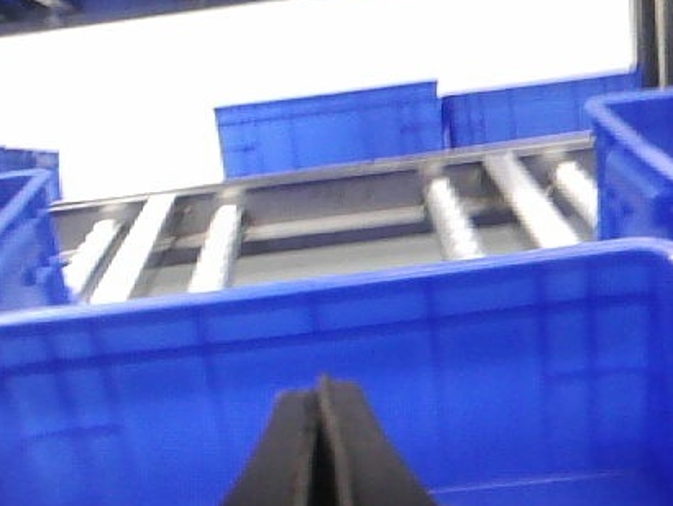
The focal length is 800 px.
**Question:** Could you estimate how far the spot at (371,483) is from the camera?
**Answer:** 87 millimetres

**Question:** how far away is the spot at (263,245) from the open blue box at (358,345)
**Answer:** 611 millimetres

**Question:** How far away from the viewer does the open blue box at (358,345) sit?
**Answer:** 477 millimetres

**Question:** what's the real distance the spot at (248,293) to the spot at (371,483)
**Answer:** 387 millimetres

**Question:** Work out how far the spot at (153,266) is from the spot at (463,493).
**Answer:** 525 millimetres

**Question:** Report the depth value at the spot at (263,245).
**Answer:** 1074 millimetres

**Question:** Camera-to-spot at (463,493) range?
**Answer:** 515 millimetres

